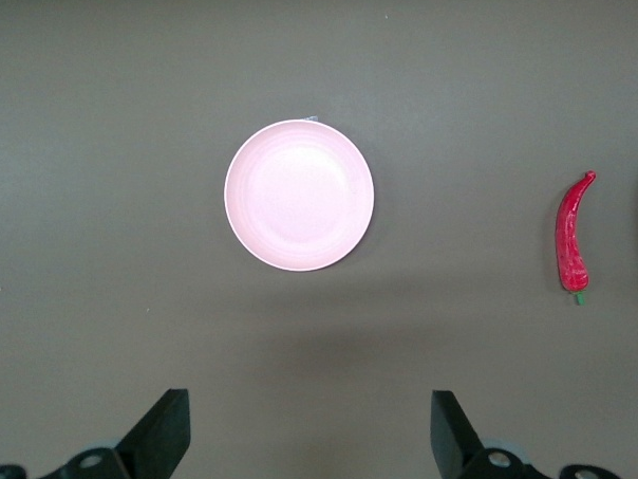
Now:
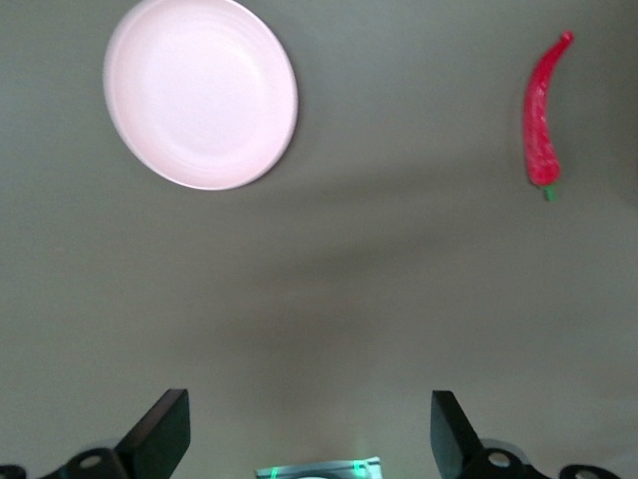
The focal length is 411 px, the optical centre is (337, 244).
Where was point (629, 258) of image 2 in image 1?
out of view
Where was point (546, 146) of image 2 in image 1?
[577, 258]
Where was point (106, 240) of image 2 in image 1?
[190, 305]
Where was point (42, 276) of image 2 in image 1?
[127, 331]
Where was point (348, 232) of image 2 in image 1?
[402, 317]
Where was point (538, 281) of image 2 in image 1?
[570, 379]
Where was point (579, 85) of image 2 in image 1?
[602, 212]
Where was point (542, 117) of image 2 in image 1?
[573, 235]
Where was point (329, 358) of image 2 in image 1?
[372, 437]
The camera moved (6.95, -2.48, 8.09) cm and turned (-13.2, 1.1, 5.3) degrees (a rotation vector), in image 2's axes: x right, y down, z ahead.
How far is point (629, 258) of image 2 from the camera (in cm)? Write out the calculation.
Same point in image 1: out of view, so can't triangulate
Depth by eye ≈ 51.1 cm
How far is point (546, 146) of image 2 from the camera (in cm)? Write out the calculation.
Same point in image 1: (577, 258)
Lens distortion: small
With the camera's turn undone = (577, 258) rotated by (13.2, -1.1, -5.3) degrees = (568, 140)
Shift in x = 568 - 546 = 22 px
Pixels from centre = 568 - 337 = 231 px
Depth = (focal length · move right - pixels from centre · move ahead) / shift = (411 · 6.95 - 231 · 8.09) / 22 = (2856.45 - 1868.79) / 22 = 987.66 / 22 = 44.9 cm
